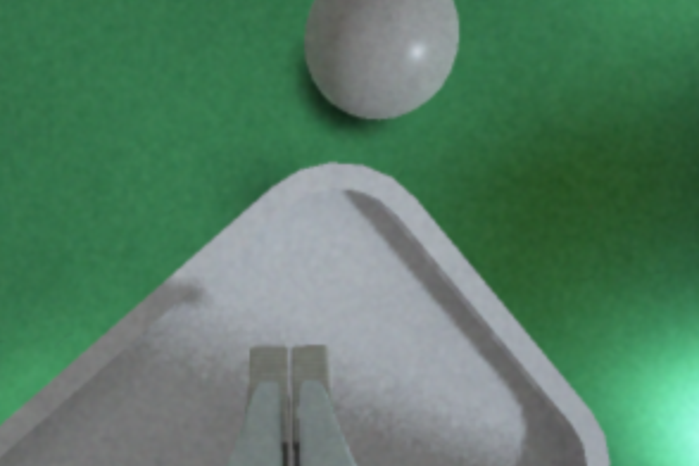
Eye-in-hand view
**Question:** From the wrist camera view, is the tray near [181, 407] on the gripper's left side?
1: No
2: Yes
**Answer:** 2

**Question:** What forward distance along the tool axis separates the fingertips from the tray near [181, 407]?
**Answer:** 0.6 inches.

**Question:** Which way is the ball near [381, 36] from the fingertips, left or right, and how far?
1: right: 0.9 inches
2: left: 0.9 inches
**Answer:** 1

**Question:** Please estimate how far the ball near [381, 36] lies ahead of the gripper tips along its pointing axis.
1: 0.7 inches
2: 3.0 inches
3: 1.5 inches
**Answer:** 3

